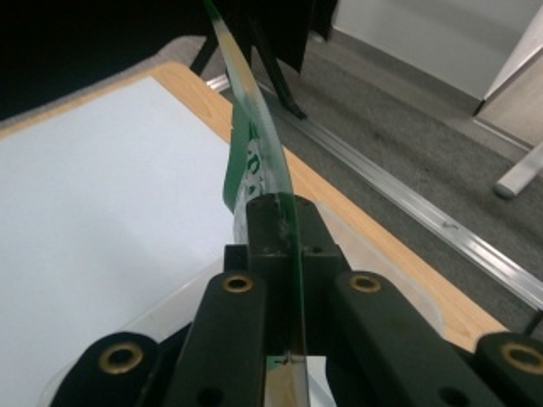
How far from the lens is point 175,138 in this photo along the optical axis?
0.435 meters

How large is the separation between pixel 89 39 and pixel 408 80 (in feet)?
4.198

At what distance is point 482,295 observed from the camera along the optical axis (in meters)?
1.074

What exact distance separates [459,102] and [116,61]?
134.3 cm

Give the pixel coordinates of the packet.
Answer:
(251, 153)

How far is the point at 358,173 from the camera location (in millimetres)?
1313

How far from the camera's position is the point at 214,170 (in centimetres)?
41.1

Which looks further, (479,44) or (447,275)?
(479,44)

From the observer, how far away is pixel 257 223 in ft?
0.316

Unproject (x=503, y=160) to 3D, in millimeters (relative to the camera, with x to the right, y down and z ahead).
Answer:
(836, -157, 1392)

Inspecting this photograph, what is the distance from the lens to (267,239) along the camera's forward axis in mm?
88

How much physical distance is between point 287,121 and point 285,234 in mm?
1407

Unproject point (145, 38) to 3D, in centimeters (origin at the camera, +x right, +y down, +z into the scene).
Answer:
(-45.6, -59.6, 129.3)

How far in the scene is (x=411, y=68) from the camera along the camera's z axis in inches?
63.46

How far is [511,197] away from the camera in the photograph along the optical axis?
1.269 meters

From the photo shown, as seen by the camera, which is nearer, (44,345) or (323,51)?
(44,345)

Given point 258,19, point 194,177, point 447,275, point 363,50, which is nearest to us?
point 194,177

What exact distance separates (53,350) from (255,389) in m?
0.308
